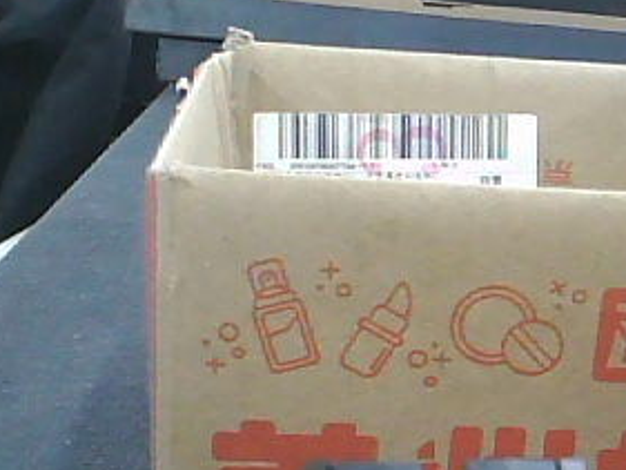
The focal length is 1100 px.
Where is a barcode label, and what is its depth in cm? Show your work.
Location: (451, 148)
Edge pixels: (254, 147), (535, 150)
Span in pixels = √((535 − 254)² + (150 − 147)²) = 281 px
Physical span ≈ 10.0 cm
Distance = focal length × physical span / span in pixels = 1100 × 10.0 / 281 = 39.1 cm
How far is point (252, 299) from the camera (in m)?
0.24
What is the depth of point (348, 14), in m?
0.91
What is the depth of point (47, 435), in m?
0.44
